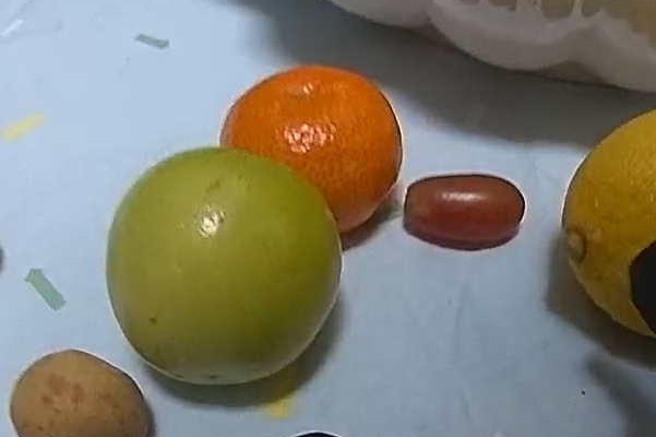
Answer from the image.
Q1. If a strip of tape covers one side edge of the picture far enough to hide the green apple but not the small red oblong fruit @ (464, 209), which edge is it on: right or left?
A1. Left

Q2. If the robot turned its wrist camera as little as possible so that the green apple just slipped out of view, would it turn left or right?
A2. Right

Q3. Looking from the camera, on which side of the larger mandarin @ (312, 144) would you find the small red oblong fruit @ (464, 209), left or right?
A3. Right

